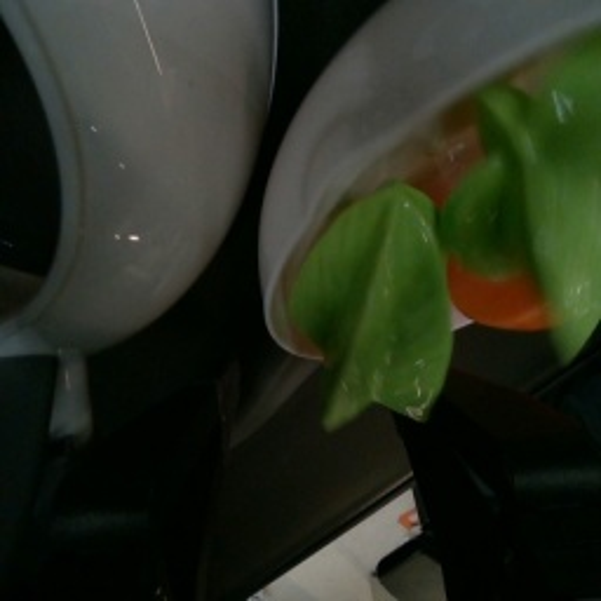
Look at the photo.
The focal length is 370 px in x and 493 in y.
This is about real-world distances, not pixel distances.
Query: Measure how far the spot at pixel column 543, row 468 and the spot at pixel column 62, row 548 are from each other. Round it.
Result: about 9 cm
Query: Estimate the real-world distance between the spot at pixel column 69, row 529 and the spot at pixel column 557, row 456. Round it.
Result: about 9 cm
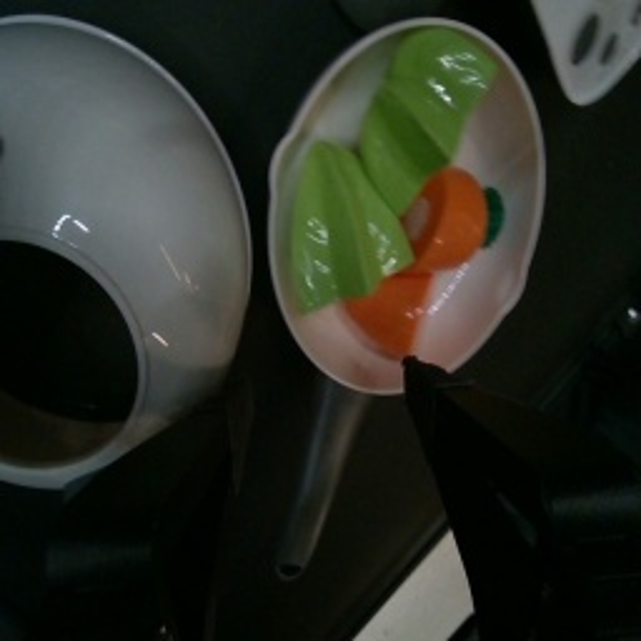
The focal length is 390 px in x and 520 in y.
Query: Measure how far the spot at pixel column 609, row 497 and the spot at pixel column 71, row 589 are from each other. Round it.
Result: about 10 cm
